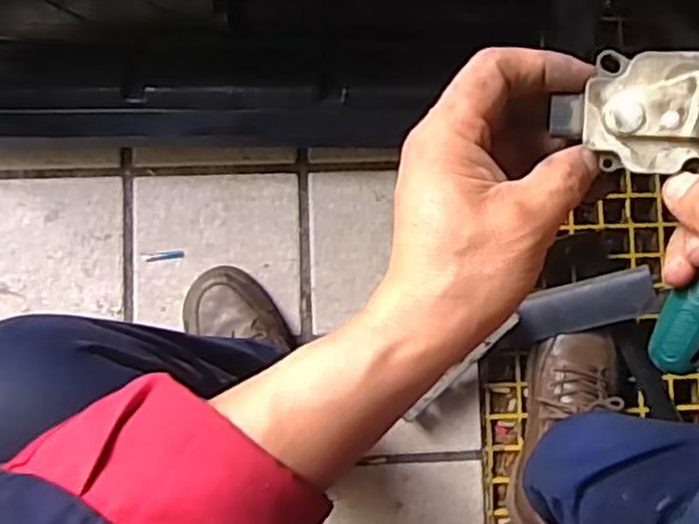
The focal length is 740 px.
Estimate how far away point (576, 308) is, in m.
0.844
